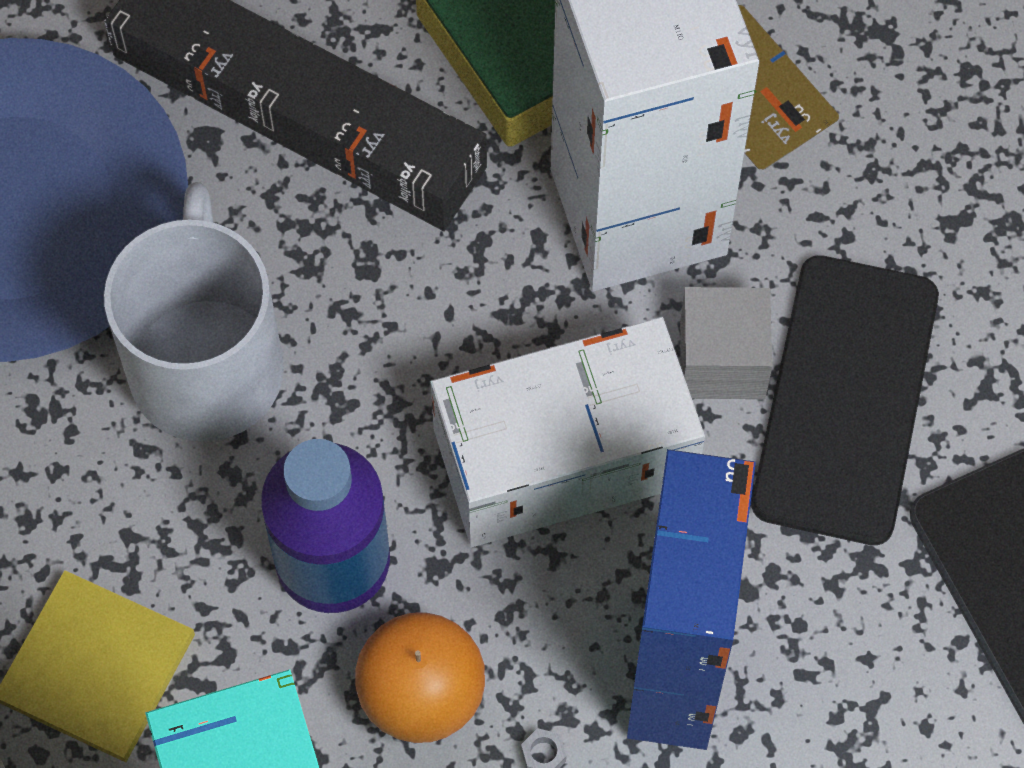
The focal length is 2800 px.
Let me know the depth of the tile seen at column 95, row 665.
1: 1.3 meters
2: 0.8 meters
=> 1: 1.3 meters
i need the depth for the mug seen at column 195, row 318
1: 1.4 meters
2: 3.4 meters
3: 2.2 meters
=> 1: 1.4 meters
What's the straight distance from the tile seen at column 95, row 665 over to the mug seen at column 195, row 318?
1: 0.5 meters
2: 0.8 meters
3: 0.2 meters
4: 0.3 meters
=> 3: 0.2 meters
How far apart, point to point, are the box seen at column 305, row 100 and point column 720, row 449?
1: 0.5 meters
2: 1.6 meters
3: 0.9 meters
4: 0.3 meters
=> 4: 0.3 meters
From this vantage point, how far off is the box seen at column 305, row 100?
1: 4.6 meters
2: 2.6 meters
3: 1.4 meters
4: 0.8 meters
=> 3: 1.4 meters
